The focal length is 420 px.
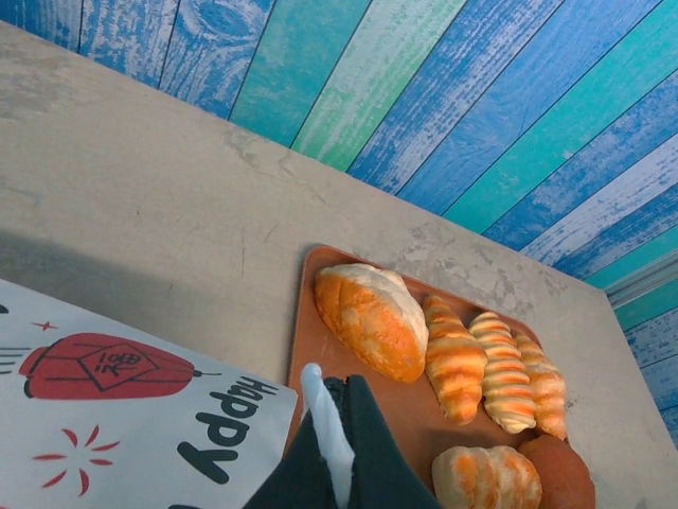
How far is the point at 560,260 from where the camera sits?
0.807 m

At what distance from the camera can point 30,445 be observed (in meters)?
0.139

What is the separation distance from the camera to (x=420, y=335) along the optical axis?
1.415ft

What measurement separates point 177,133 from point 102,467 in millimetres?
432

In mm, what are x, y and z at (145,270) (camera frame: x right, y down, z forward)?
(-179, 15, 378)

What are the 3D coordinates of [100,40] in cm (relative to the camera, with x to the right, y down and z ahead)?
(-29.1, -25.8, 49.3)

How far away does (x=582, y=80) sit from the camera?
534 mm

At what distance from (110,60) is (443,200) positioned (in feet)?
1.692

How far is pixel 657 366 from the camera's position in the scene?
76.7cm

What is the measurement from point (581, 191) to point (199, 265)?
60.8 cm

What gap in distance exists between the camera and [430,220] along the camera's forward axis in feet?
2.181

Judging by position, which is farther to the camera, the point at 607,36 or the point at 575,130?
the point at 575,130

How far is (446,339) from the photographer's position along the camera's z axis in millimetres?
464

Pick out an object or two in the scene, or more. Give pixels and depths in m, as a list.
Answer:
- red lantern graphic (107, 367): 0.181 m

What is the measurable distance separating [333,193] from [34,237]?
34.7 cm

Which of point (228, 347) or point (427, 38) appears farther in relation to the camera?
point (427, 38)

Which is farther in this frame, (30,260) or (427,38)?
(427,38)

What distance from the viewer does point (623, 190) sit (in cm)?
67.1
